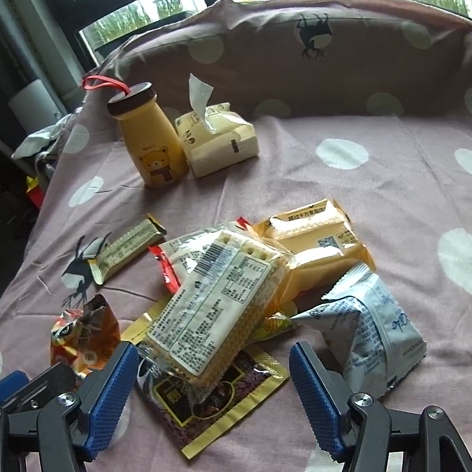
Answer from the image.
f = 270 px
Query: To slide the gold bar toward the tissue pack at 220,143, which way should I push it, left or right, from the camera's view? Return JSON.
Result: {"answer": "right"}
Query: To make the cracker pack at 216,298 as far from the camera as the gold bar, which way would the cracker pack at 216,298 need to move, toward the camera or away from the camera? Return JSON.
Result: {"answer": "away from the camera"}
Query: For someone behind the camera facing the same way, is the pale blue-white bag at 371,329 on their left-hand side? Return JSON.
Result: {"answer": "no"}
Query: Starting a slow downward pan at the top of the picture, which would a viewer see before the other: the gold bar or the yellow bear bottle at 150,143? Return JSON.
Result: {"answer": "the yellow bear bottle"}
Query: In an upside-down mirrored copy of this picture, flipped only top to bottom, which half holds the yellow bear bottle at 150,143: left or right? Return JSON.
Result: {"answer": "left"}
